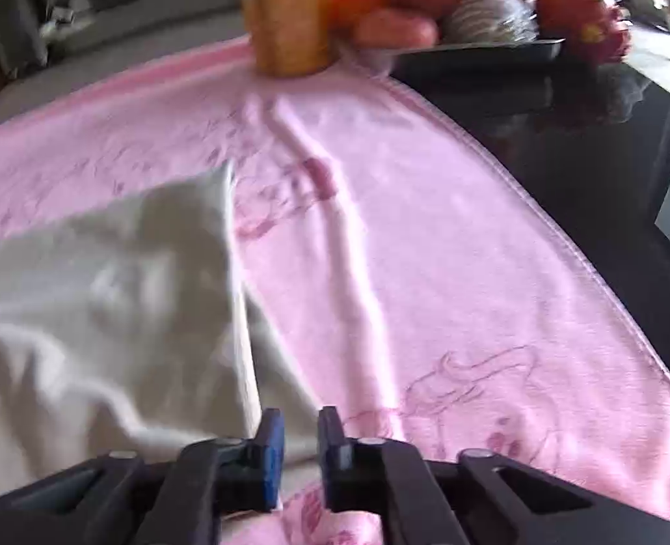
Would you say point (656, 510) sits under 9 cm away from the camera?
no

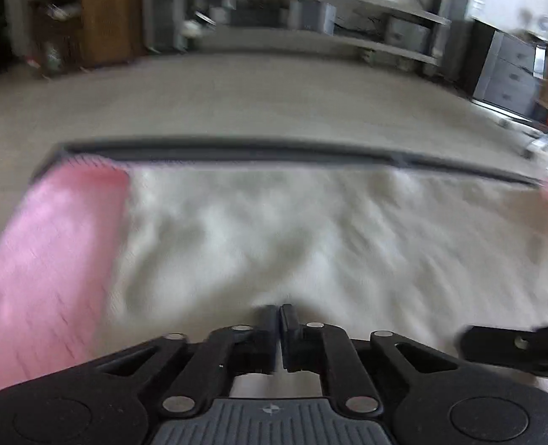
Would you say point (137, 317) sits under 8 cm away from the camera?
no

